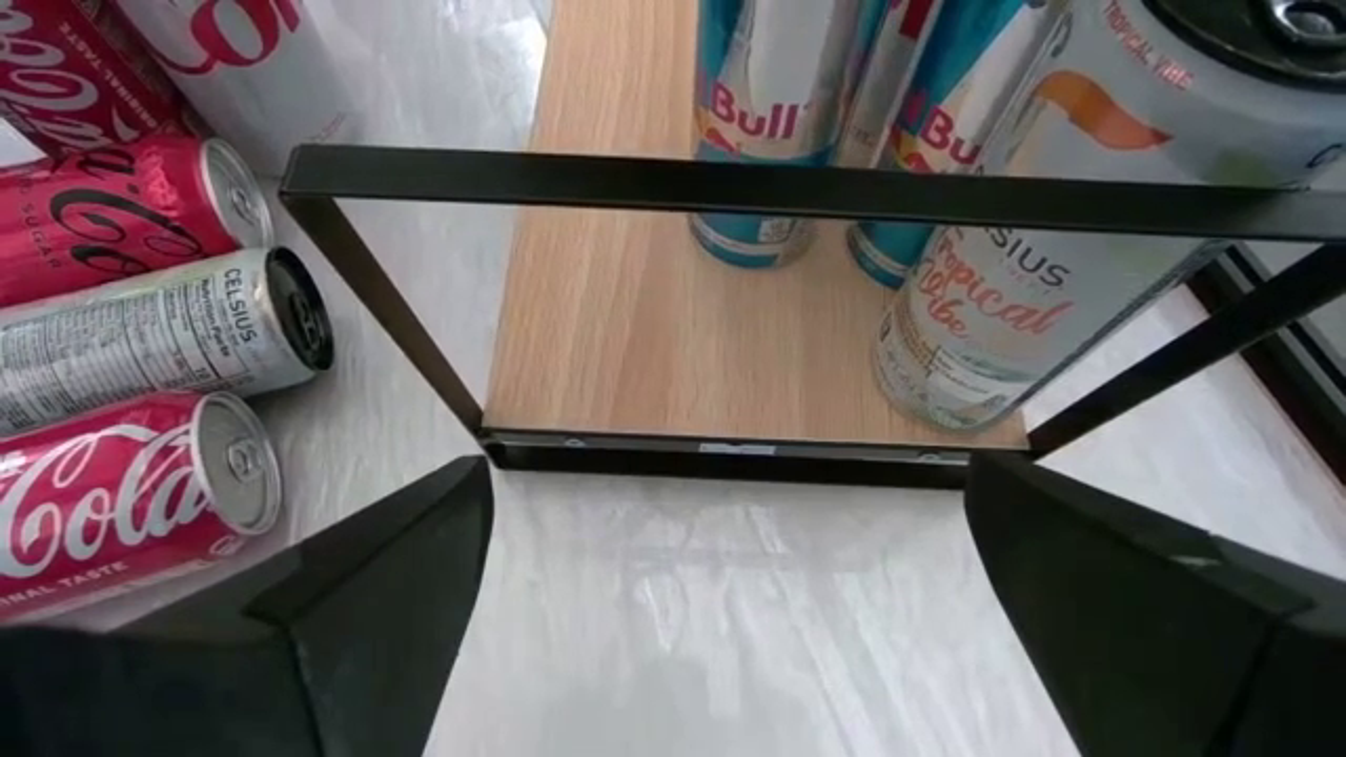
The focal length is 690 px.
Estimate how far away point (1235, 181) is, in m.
0.122
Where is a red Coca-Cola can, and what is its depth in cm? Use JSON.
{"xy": [137, 484], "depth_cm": 21.7}
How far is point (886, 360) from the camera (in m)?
0.241
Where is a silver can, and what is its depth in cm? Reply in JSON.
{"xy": [213, 324], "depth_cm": 25.3}
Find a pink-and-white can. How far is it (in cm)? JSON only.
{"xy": [240, 51], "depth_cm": 27.8}
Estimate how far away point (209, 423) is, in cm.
23.7
